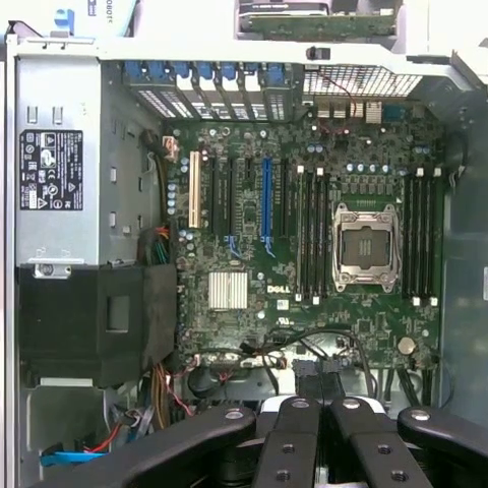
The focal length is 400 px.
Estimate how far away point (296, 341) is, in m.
0.471
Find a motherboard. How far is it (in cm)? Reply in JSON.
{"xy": [308, 219], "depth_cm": 47.1}
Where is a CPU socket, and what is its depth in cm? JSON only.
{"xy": [365, 236], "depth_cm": 47.1}
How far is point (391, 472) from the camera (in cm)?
7.5
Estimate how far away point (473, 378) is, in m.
0.388
